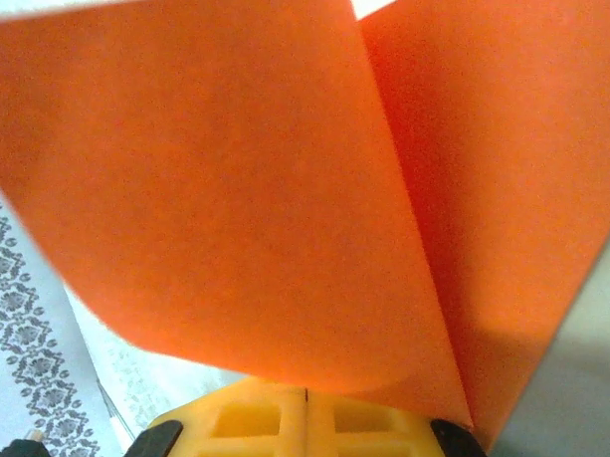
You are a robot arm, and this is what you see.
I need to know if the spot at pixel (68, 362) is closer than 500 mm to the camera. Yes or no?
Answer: no
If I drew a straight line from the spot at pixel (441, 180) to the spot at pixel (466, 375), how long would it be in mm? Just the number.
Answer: 33
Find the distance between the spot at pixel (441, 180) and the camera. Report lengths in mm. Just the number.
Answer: 63
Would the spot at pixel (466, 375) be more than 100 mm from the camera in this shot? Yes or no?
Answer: no
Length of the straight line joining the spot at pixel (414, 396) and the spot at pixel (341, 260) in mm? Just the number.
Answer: 28
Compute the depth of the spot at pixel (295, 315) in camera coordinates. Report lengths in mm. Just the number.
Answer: 70
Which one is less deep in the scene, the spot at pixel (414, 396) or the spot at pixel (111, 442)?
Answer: spot at pixel (414, 396)
